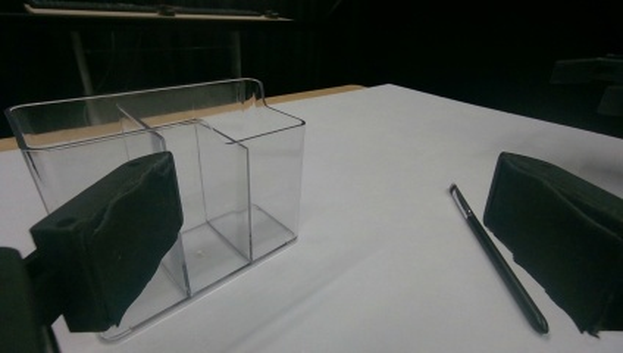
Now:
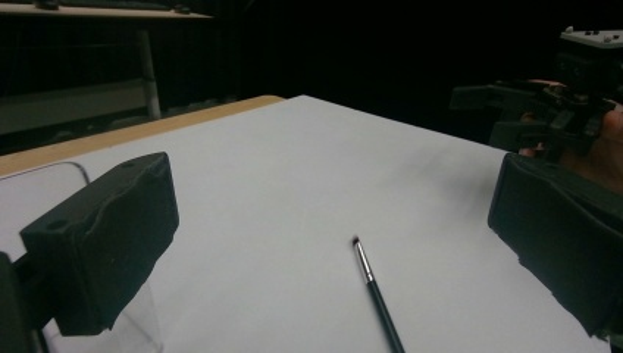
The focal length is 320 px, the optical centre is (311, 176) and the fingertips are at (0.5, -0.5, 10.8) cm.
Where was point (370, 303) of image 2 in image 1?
[471, 231]
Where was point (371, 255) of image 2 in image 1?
[467, 200]
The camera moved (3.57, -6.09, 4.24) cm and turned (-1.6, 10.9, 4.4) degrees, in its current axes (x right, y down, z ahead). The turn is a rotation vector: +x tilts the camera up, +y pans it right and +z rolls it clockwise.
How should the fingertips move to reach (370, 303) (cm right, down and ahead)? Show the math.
In image 1: (471, 231)
Lens distortion: small
With the camera's turn undone = (471, 231) rotated by (1.6, -10.9, -4.4) degrees = (403, 209)
Disparity in y = 209 - 303 = -94 px
Pixels from centre = 209 - 176 = 33 px
Depth = (focal length · move down - pixels from centre · move ahead) / disparity = (320 · (-6.09) - 33 · 4.24) / (-94) = (-1948.8 - 139.92) / (-94) = -2088.72 / (-94) = 22.2 cm
Right of the camera = (x - centre x) · depth / focal length = (370 - 311) · 22.2 / 320 = 4.1 cm
Down from the camera = (y - centre y) · depth / focal length = (303 - 176) · 22.2 / 320 = 8.8 cm
From the fingertips = (right, down, depth) - fingertips = (4.1, 8.8, 22.2) - (0.5, -0.5, 10.8) = (3.6, 9.3, 11.4) cm
Is that point where the fingertips would close? no
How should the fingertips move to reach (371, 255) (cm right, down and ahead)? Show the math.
In image 1: (467, 200)
Lens distortion: small
With the camera's turn undone = (467, 200) rotated by (1.6, -10.9, -4.4) degrees = (398, 181)
Disparity in y = 181 - 255 = -74 px
Pixels from centre = 181 - 176 = 5 px
Depth = (focal length · move down - pixels from centre · move ahead) / disparity = (320 · (-6.09) - 5 · 4.24) / (-74) = (-1948.8 - 21.2) / (-74) = -1970 / (-74) = 26.6 cm
Right of the camera = (x - centre x) · depth / focal length = (371 - 311) · 26.6 / 320 = 5.0 cm
Down from the camera = (y - centre y) · depth / focal length = (255 - 176) · 26.6 / 320 = 6.6 cm
From the fingertips = (right, down, depth) - fingertips = (5.0, 6.6, 26.6) - (0.5, -0.5, 10.8) = (4.5, 7.1, 15.8) cm
Is that point where the fingertips would close? no
